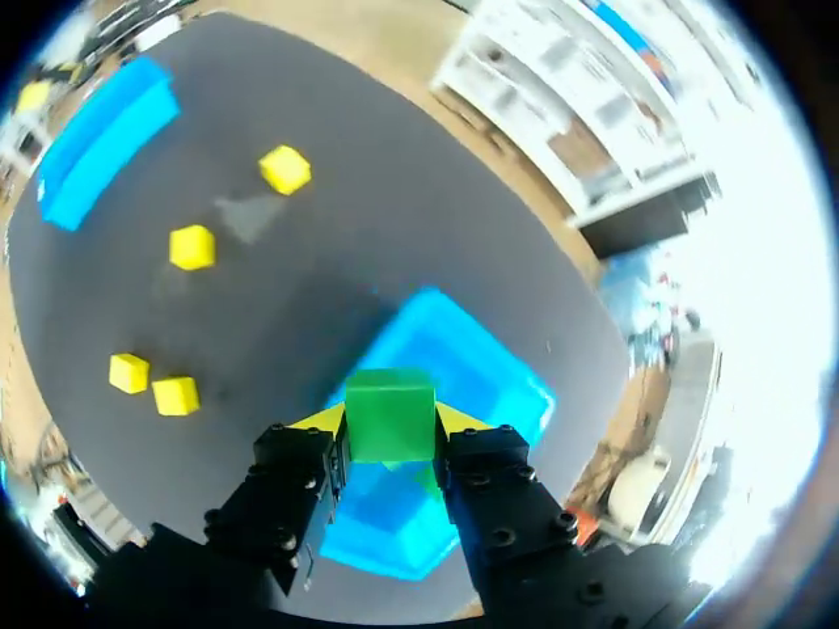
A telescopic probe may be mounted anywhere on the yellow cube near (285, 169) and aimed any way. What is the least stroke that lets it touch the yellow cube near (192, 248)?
approximately 73 millimeters
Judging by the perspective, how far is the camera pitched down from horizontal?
approximately 71 deg
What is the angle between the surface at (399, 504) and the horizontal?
approximately 1 deg
